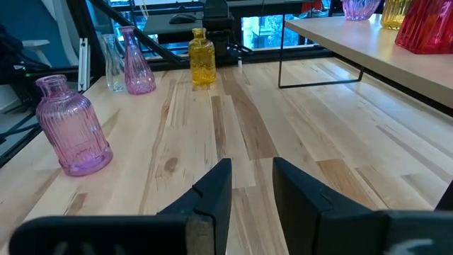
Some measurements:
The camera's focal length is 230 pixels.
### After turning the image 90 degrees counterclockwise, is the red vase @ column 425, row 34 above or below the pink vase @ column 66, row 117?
above

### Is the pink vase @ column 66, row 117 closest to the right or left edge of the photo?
left

